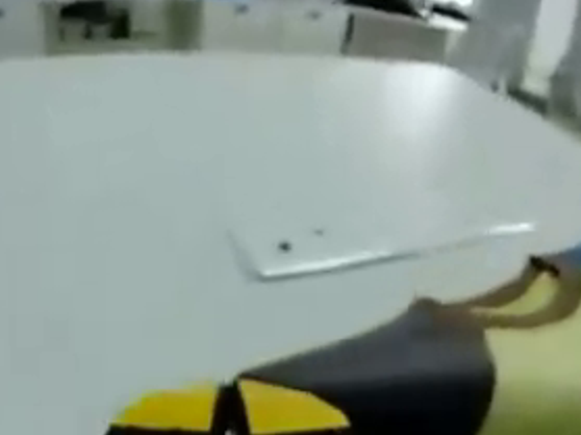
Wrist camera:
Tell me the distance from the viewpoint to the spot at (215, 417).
About 9.6 cm.
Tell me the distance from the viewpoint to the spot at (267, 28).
About 206.8 cm.
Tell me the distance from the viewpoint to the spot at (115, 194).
About 32.9 cm.
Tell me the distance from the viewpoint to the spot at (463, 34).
About 226.6 cm.
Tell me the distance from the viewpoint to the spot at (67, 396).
About 17.7 cm.
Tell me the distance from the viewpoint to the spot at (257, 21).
About 202.6 cm.
